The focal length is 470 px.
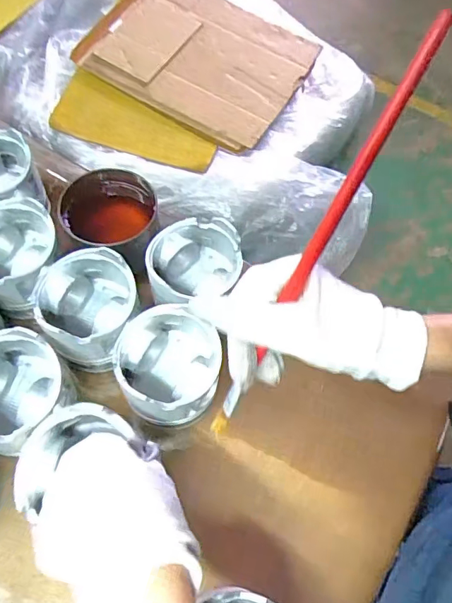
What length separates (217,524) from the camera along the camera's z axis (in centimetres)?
41.1

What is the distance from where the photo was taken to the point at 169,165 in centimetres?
138.7

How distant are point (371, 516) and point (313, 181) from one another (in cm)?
117.4

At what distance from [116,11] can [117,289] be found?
4.647 ft

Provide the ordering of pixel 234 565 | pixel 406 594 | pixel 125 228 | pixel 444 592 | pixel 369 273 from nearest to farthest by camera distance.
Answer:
pixel 444 592 → pixel 406 594 → pixel 234 565 → pixel 125 228 → pixel 369 273

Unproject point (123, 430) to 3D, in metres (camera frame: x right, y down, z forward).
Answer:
(-0.078, 0.097, 0.353)

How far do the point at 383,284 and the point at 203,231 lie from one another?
120.4 cm

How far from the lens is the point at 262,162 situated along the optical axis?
1.42 metres

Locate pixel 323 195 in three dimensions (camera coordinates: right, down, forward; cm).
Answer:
(28.5, -31.0, 136.2)

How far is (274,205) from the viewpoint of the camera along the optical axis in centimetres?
133.9

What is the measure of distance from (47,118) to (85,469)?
4.451 ft

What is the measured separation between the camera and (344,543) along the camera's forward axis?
1.325 feet

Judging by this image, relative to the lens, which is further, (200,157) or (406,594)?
(200,157)

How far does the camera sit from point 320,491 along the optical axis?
427 mm

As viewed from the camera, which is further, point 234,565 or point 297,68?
point 297,68

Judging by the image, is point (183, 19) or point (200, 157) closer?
point (200, 157)

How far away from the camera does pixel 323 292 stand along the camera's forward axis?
28.4 cm

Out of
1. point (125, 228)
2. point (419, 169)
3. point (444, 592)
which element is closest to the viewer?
point (444, 592)

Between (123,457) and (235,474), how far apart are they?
0.474 feet

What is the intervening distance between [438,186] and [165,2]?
46.00 inches

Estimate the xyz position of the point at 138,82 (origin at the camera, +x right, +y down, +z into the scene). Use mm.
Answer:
(-276, -687, 1468)

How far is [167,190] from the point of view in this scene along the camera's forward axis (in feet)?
4.46

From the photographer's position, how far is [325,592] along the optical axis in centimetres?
38.4
